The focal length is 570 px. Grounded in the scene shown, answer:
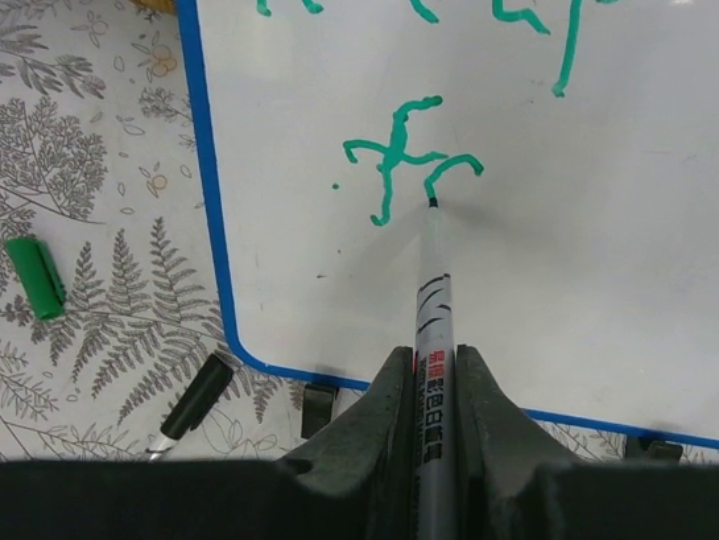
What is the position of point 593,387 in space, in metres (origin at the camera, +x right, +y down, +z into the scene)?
(0.098, 0.049, 0.227)

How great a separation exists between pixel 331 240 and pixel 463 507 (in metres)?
0.132

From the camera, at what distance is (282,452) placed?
276 mm

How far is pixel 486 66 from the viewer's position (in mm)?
160

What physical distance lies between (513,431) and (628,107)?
11.5 cm

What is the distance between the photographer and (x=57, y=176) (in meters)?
0.314

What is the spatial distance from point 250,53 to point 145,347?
0.169m

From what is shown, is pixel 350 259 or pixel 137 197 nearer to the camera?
pixel 350 259

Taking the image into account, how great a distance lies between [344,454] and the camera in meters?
0.079

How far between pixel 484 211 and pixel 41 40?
27.2 cm

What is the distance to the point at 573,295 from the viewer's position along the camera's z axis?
0.656 ft

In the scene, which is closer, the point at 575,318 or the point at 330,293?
the point at 575,318

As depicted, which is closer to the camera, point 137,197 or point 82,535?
point 82,535

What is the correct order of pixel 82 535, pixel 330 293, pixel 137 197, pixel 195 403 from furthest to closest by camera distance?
pixel 137 197
pixel 195 403
pixel 330 293
pixel 82 535

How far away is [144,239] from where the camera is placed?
30.3 cm

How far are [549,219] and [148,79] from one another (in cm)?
23.5

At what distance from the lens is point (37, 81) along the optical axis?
0.325 meters

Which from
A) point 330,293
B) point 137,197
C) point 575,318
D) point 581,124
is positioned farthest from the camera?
point 137,197

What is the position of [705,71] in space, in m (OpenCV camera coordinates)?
(0.096, -0.055, 0.148)

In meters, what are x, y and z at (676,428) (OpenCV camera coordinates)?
(0.141, 0.071, 0.236)

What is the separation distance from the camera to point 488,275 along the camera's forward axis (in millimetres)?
202

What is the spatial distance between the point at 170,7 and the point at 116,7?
0.043m

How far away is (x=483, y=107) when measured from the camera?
6.58 inches
